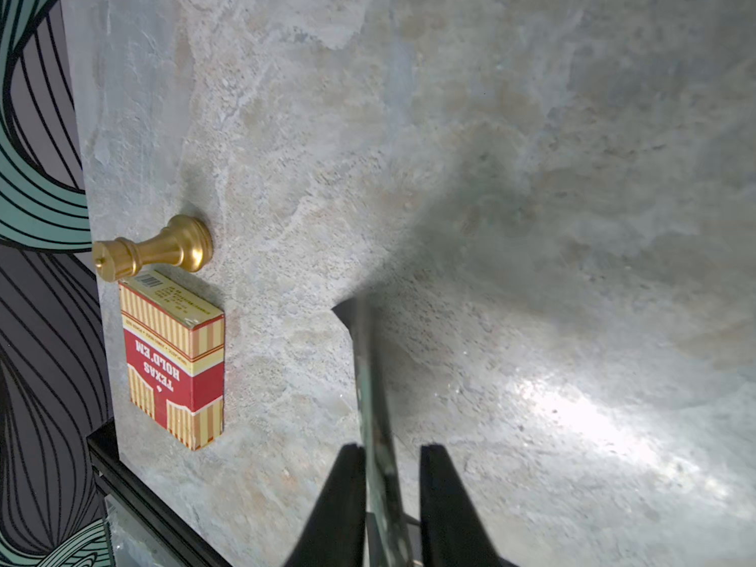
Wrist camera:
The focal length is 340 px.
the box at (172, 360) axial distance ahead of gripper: 9.1 cm
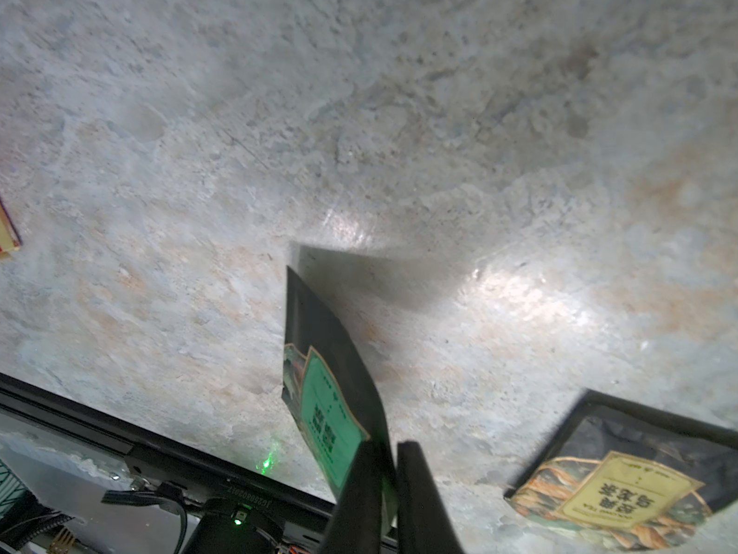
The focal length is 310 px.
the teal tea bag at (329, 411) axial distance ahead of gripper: 1.3 cm
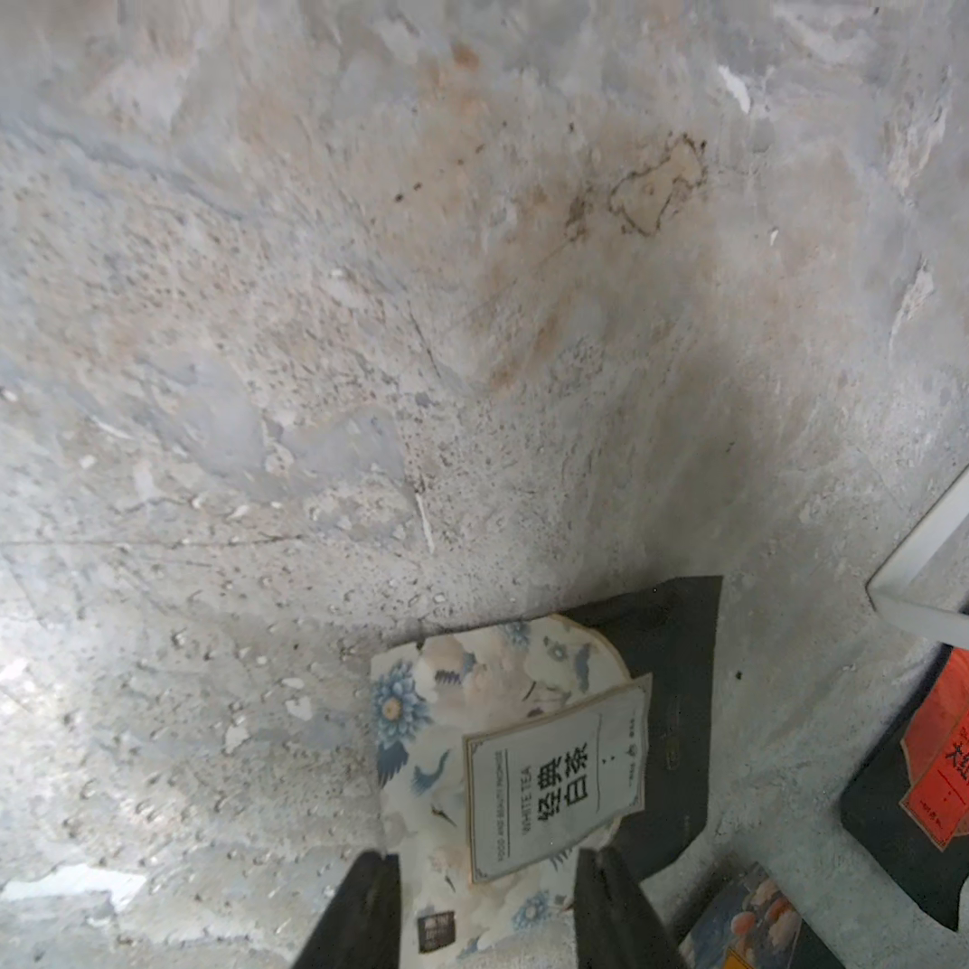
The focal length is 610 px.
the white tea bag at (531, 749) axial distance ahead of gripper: 4.7 cm
